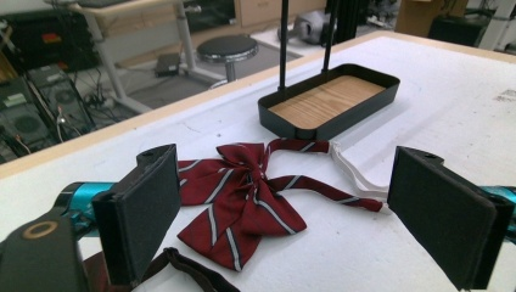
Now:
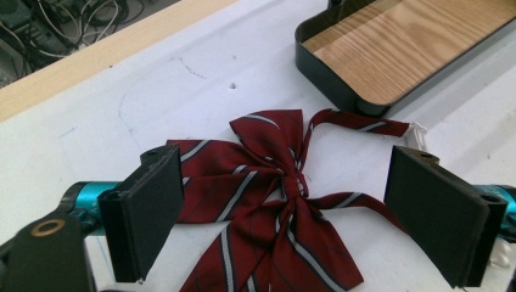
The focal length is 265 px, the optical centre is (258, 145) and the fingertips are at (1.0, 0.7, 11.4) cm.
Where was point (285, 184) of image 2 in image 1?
[251, 174]
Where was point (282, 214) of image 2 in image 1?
[250, 190]
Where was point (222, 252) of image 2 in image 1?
[209, 218]
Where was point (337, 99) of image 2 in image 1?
[285, 135]
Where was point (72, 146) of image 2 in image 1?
[103, 171]
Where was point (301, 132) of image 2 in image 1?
[262, 150]
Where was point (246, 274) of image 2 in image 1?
[225, 227]
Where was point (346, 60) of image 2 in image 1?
[290, 117]
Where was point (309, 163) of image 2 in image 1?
[270, 169]
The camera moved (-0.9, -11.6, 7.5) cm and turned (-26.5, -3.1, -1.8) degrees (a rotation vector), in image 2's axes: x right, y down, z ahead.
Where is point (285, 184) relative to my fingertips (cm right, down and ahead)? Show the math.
In image 1: (251, 174)
Lens distortion: small
Without the rotation = (251, 174) rotated by (26.5, 3.1, 1.8) degrees = (267, 47)
Shift in y = 47 − 184 = -137 px
Pixels from centre = 47 − 145 = -98 px
Depth = (focal length × move down − pixels from centre × move ahead) ÷ shift = (265 × (-11.6) − (-98) × 7.5) ÷ (-137) = (-3074 − (-735)) ÷ (-137) = -2339 ÷ (-137) = 17.1 cm
Right of the camera = (x − centre x) × depth ÷ focal length = (285 − 258) × 17.1 ÷ 265 = 1.7 cm
Down from the camera = (y − centre y) × depth ÷ focal length = (184 − 145) × 17.1 ÷ 265 = 2.5 cm
Offset = (right, down, depth) − fingertips = (1.7, 2.5, 17.1) − (1.0, 0.7, 11.4) = (0.7, 1.8, 5.7) cm
Between the fingers? no
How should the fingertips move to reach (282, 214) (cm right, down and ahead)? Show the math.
In image 1: (250, 190)
Lens distortion: small
Without the rotation = (250, 190) rotated by (26.5, 3.1, 1.8) degrees = (265, 65)
Shift in y = 65 − 214 = -149 px
Pixels from centre = 65 − 145 = -80 px
Depth = (focal length × move down − pixels from centre × move ahead) ÷ shift = (265 × (-11.6) − (-80) × 7.5) ÷ (-149) = (-3074 − (-600)) ÷ (-149) = -2474 ÷ (-149) = 16.6 cm
Right of the camera = (x − centre x) × depth ÷ focal length = (282 − 258) × 16.6 ÷ 265 = 1.5 cm
Down from the camera = (y − centre y) × depth ÷ focal length = (214 − 145) × 16.6 ÷ 265 = 4.3 cm
Offset = (right, down, depth) − fingertips = (1.5, 4.3, 16.6) − (1.0, 0.7, 11.4) = (0.5, 3.6, 5.2) cm
Between the fingers? no
